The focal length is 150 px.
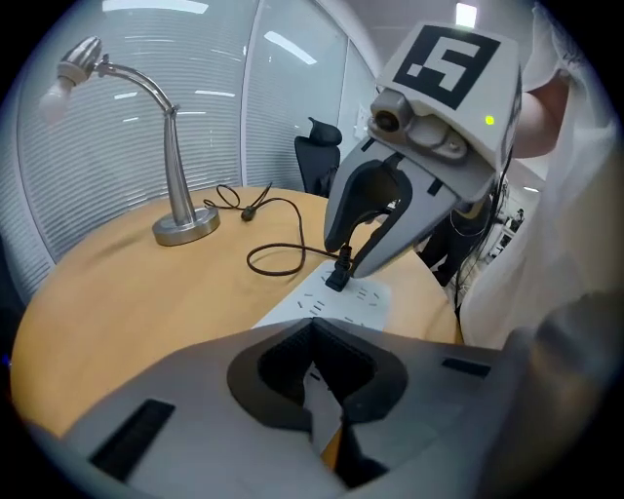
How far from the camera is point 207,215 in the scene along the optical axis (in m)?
0.272

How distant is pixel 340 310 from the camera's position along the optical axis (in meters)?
0.123

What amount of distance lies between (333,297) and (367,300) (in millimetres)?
34

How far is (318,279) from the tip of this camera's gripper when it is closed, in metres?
0.048

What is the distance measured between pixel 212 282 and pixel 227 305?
47 mm

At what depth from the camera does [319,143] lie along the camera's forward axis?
0.927 metres

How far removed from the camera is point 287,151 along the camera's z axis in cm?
97.6

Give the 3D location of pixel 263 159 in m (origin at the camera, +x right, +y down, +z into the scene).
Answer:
(-0.307, -0.576, 0.855)

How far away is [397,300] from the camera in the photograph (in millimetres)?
168

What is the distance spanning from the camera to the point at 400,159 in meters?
0.092

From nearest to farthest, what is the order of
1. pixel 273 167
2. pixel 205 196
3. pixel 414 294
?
pixel 414 294, pixel 205 196, pixel 273 167

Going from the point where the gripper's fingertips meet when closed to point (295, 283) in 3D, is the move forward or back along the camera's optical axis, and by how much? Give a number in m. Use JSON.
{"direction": "forward", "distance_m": 0.071}

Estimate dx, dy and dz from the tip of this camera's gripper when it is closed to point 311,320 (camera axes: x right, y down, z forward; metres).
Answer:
(-0.007, 0.004, -0.002)

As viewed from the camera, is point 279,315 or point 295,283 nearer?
point 279,315

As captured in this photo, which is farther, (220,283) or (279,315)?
(220,283)

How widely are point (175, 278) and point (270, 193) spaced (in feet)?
1.616

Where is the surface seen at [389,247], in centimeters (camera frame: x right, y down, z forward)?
(5.7, 0.0, 9.8)

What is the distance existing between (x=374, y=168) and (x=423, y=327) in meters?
0.180

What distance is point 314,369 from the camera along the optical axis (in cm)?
10.3

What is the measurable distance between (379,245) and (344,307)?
0.064m

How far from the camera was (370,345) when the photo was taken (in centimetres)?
6.1

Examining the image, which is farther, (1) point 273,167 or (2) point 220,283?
(1) point 273,167

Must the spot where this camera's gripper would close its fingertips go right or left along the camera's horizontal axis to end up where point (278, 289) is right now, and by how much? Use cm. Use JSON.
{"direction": "left", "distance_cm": 4.7}

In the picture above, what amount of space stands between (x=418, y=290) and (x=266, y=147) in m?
1.064

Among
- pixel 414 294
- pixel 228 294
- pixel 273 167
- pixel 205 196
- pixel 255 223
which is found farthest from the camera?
pixel 273 167

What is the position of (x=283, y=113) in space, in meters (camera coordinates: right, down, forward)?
(-0.185, -0.907, 0.783)

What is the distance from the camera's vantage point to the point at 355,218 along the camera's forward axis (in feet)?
0.447
